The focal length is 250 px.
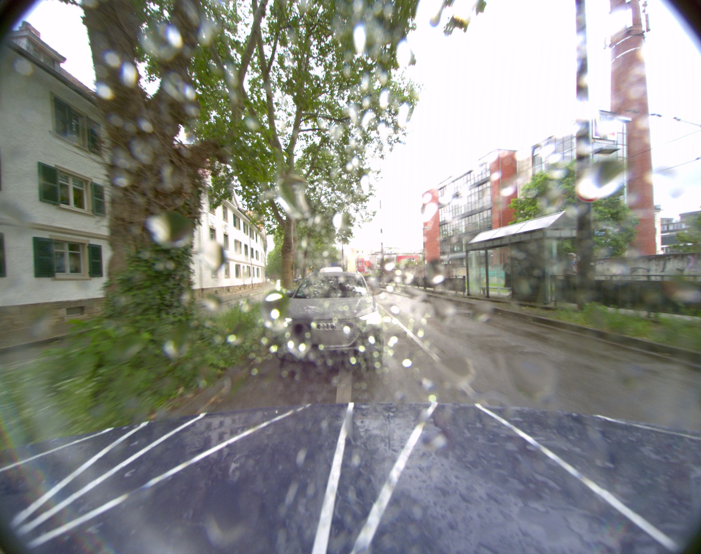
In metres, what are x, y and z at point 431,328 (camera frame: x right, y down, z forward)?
(2.36, 1.45, 7.33)

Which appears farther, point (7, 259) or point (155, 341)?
point (7, 259)

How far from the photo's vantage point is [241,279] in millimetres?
30693

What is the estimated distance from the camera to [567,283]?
8866mm

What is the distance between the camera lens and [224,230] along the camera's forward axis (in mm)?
25295

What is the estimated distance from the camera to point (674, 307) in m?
5.34

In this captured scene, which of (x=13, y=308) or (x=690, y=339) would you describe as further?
(x=13, y=308)

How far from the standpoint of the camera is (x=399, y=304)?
1291 centimetres

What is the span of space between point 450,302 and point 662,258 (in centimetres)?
1021

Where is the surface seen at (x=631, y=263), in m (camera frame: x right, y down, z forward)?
(14.87, -0.86, 13.08)

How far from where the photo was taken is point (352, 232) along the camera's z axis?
22069 millimetres

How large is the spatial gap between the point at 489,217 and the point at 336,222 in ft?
87.3

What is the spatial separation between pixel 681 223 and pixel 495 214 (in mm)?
25032

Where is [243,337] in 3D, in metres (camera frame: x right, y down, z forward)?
(-2.46, 1.31, 5.57)

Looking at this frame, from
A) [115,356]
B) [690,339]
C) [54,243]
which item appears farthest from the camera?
[54,243]

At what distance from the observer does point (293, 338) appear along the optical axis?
356cm

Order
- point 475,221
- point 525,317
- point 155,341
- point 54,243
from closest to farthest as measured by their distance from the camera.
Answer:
point 155,341
point 525,317
point 54,243
point 475,221

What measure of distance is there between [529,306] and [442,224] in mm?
39528

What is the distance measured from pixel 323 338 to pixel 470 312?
8430 millimetres

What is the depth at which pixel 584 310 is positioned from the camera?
6280mm

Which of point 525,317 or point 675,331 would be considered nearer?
point 675,331

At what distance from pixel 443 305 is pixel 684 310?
7238 mm

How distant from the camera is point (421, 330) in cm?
709
